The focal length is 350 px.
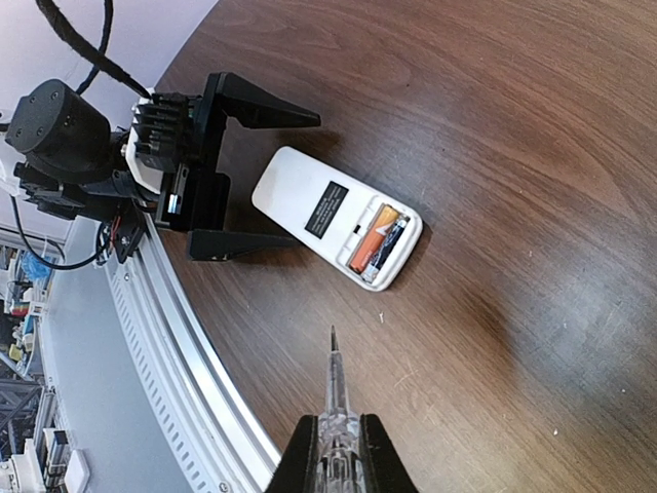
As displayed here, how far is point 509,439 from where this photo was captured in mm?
152

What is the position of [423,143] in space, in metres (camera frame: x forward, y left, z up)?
(0.218, -0.059, 0.066)

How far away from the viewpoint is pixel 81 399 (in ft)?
1.409

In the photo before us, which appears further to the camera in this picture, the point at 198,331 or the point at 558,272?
the point at 198,331

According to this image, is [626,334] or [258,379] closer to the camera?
[626,334]

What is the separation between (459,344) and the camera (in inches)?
7.09

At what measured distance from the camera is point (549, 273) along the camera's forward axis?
0.161 metres

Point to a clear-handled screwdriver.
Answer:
[333, 384]

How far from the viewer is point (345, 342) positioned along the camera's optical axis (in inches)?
8.54

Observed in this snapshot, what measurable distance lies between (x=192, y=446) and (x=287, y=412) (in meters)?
0.128

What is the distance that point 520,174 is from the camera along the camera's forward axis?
0.180m

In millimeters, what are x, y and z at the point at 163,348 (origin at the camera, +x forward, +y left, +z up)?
(318, 174, -107)

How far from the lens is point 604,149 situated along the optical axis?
15.4cm

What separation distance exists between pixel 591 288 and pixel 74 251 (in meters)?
0.748

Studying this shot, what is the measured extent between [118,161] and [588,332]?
0.326m

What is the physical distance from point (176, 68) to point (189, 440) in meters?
0.514

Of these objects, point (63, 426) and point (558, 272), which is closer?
point (558, 272)

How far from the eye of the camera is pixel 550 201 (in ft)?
0.551
